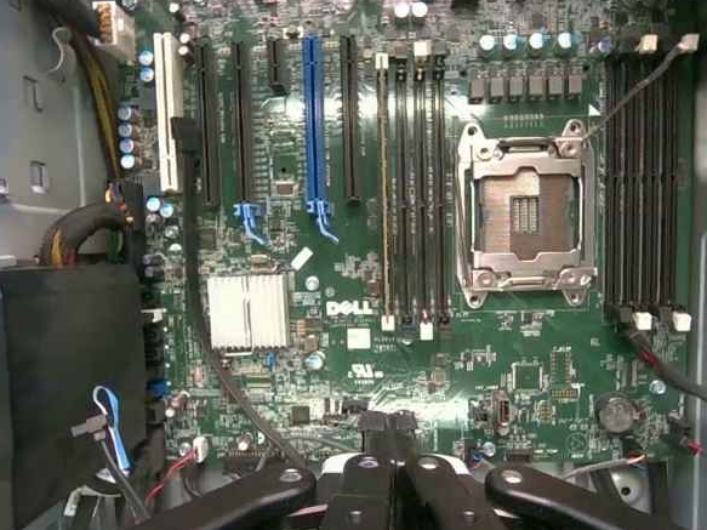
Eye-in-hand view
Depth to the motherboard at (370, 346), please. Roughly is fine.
279 mm.
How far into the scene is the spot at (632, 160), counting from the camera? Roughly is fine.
262 mm.
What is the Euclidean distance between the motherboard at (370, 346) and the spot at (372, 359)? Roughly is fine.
8 mm.
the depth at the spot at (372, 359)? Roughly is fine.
280 mm.
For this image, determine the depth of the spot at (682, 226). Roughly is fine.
264 mm.
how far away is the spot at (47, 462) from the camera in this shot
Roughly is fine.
188 mm.
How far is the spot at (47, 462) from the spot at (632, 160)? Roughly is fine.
317 mm.
